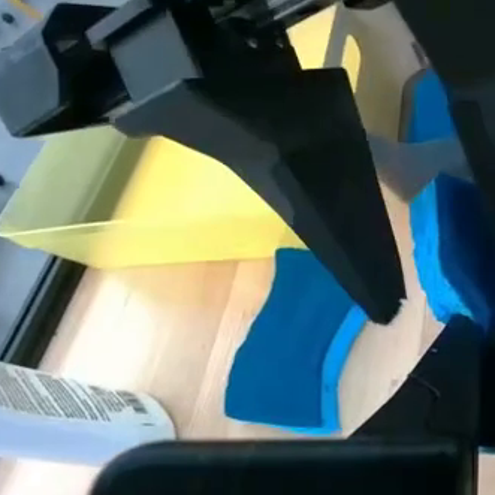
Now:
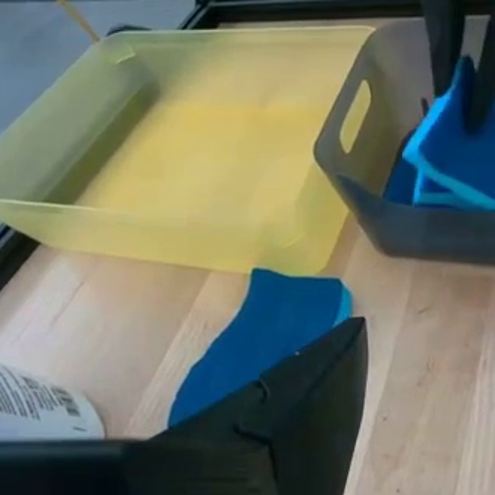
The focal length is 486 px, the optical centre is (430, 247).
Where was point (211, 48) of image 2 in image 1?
hidden
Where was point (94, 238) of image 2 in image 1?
[129, 250]
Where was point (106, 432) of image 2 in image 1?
[175, 423]
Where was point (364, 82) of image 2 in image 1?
[349, 37]
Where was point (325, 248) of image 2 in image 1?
hidden
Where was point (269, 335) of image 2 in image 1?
[302, 308]
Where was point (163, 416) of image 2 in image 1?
[221, 400]
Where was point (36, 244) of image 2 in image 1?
[84, 267]
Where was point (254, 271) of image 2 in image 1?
[277, 252]
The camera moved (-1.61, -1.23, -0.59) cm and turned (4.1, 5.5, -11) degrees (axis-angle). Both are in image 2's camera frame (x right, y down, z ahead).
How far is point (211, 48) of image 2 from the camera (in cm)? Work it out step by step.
In image 1: hidden, so can't triangulate
Estimated depth ≈ 39.3 cm
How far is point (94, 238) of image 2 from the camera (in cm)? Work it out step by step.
In image 1: (129, 250)
Lens distortion: small
Without the rotation = (129, 250) rotated by (-4.1, -5.5, 11) degrees = (63, 220)
Parallax in x = 63 − 94 = -31 px
Pixels from centre = 63 − 430 = -367 px
Depth = (focal length × move right − pixels from centre × move ahead) ÷ parallax = (486 × (-1.61) − (-367) × (-0.59)) ÷ (-31) = (-782.46 − 216.53) ÷ (-31) = -998.99 ÷ (-31) = 32.2 cm
